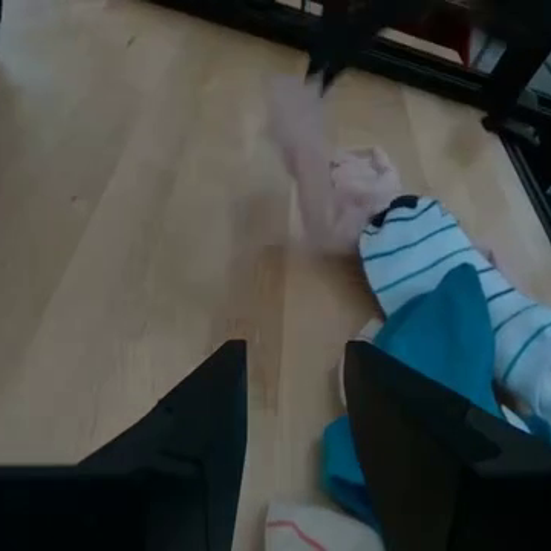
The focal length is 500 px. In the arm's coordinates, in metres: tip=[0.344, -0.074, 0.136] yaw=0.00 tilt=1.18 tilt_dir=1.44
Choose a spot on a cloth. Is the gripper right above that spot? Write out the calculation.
Cloth: pixel (305, 527)
Spot straight below the gripper: below the picture
Error right in the picture ≈ 0.054 m
Error up in the picture ≈ 0.017 m
Picture right, in the arm's axes = (cos(yaw), sin(yaw)) = (cos(0.00), sin(0.00)) = (1.000, 0.000)
Picture up, in the arm's axes = (-sin(yaw), cos(yaw)) = (0.000, 1.000)
Move = error right × picture right + error up × picture up = 0.054 × (1.000, 0.000) + 0.017 × (0.000, 1.000) = (0.054, 0.017) m
Goal = tip + move = (0.344, -0.074) + (0.054, 0.017) = (0.398, -0.057) m
Length of the move = √(0.054² + 0.017²) = 0.057 m
Lined up (within 0.02 m)? 0.057 ≥ 0.02, so no
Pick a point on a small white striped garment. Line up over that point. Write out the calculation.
Small white striped garment: pixel (410, 250)
Spot straight below the gripper: below the picture
Error right in the picture ≈ 0.131 m
Error up in the picture ≈ 0.193 m
Picture right, in the arm's axes = (cos(yaw), sin(yaw)) = (cos(0.00), sin(0.00)) = (1.000, 0.000)
Picture up, in the arm's axes = (-sin(yaw), cos(yaw)) = (0.000, 1.000)
Move = error right × picture right + error up × picture up = 0.131 × (1.000, 0.000) + 0.193 × (0.000, 1.000) = (0.131, 0.193) m
Goal = tip + move = (0.344, -0.074) + (0.131, 0.193) = (0.475, 0.119) m
Length of the move = √(0.131² + 0.193²) = 0.233 m
Lined up before the move (within 0.02 m)? 0.233 ≥ 0.02, so no
